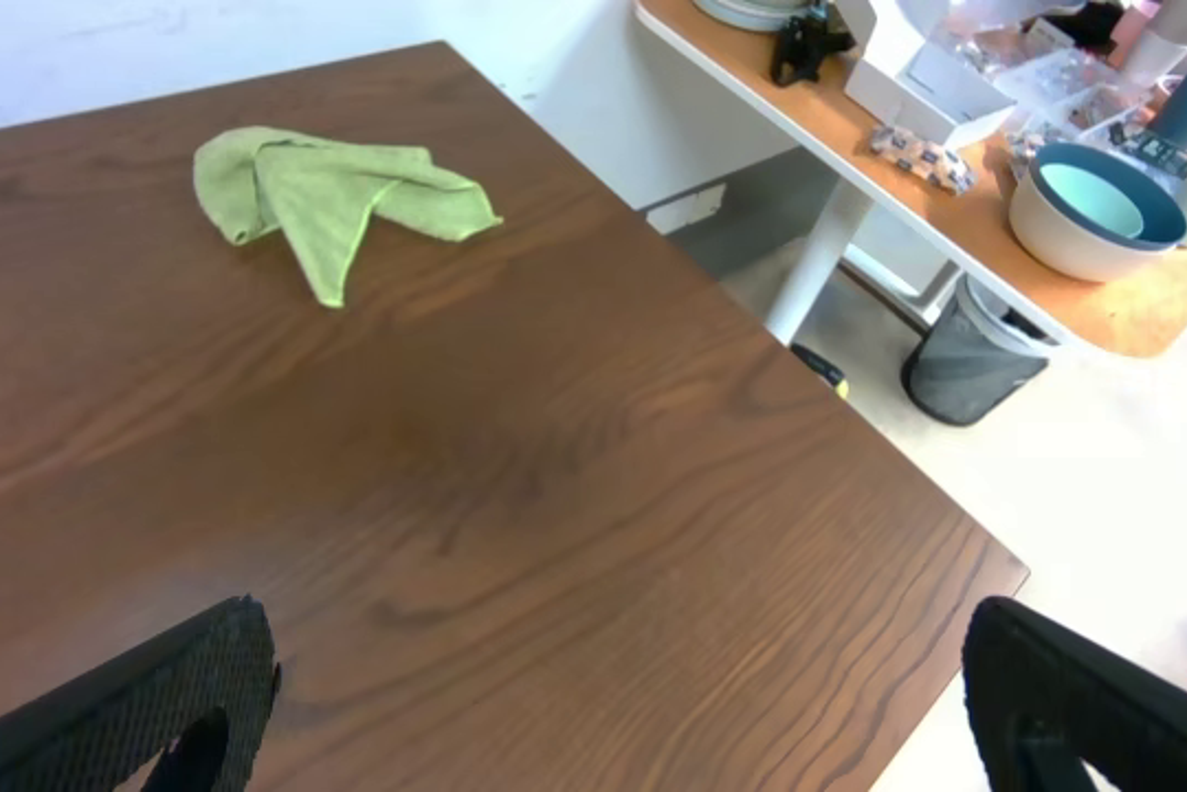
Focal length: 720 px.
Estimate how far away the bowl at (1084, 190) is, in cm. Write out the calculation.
Actual size ≈ 12.6 cm
Edges: (1046, 165), (1142, 230)
Size in the image = √((1142 − 1046)² + (230 − 165)²) = 116 px
Distance from the camera = focal length × actual size / size in the image = 720 × 12.6 / 116 = 78.2 cm
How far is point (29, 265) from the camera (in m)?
0.512
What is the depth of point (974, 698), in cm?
9.4
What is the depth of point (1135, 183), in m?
0.801
